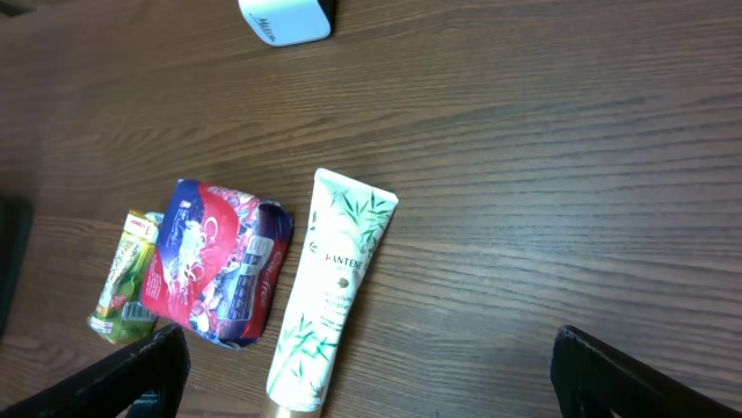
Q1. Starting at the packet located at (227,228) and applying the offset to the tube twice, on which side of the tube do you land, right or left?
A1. Right

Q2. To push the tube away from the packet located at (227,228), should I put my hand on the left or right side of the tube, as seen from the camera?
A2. Left

